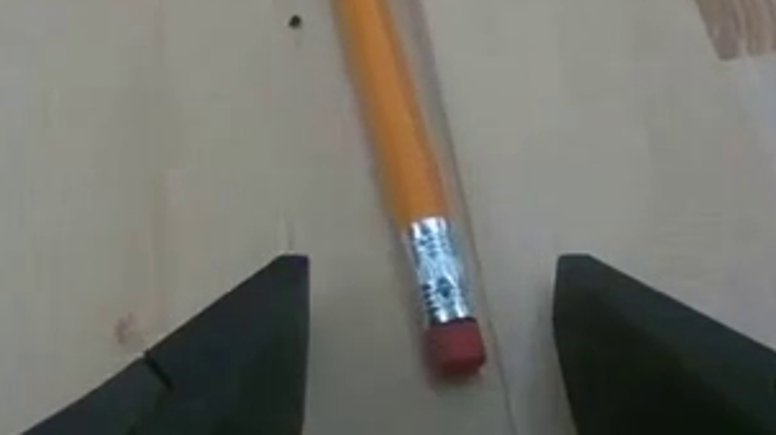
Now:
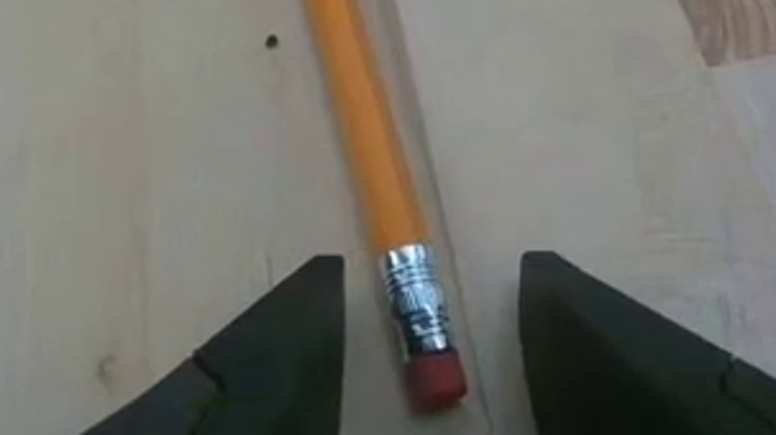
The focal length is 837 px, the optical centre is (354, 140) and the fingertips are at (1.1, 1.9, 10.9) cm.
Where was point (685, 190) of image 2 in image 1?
[699, 178]
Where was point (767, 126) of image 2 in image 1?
out of view
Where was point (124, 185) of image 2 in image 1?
[145, 158]
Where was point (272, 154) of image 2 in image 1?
[295, 131]
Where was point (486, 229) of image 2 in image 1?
[508, 216]
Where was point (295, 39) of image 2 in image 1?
[319, 21]
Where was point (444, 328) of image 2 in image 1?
[465, 299]
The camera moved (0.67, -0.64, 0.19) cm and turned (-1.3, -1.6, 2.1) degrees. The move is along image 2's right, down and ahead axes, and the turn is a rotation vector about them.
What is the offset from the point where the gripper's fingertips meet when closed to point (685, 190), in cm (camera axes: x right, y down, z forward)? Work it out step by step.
Same point in image 1: (699, 178)
Lens distortion: small
Corrected for the turn = (699, 178) rotated by (1.3, 1.6, -2.1) degrees = (727, 146)
Disparity in y = 146 - 190 = -44 px
Pixels from centre = 146 - 140 = 6 px
Depth = (focal length × move down - pixels from centre × move ahead) / disparity = (837 × (-0.64) - 6 × 0.19) / (-44) = (-535.68 - 1.14) / (-44) = -536.82 / (-44) = 12.2 cm
Right of the camera = (x - centre x) × depth / focal length = (685 - 354) × 12.2 / 837 = 4.8 cm
Down from the camera = (y - centre y) × depth / focal length = (190 - 140) × 12.2 / 837 = 0.7 cm
Offset = (right, down, depth) - fingertips = (4.8, 0.7, 12.2) - (1.1, 1.9, 10.9) = (3.7, -1.2, 1.3) cm
Would closing now pinch that exact spot? no
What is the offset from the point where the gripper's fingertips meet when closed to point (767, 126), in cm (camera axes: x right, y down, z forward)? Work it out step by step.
Same point in image 1: out of view, so can't triangulate
Depth ≈ 12.0 cm
Right of the camera = (x - centre x) × depth / focal length = (767 - 354) × 12.0 / 837 = 5.9 cm
Down from the camera = (y - centre y) × depth / focal length = (126 - 140) × 12.0 / 837 = -0.2 cm
Offset = (right, down, depth) - fingertips = (5.9, -0.2, 12.0) - (1.1, 1.9, 10.9) = (4.8, -2.1, 1.1) cm
Would closing now pinch that exact spot? no
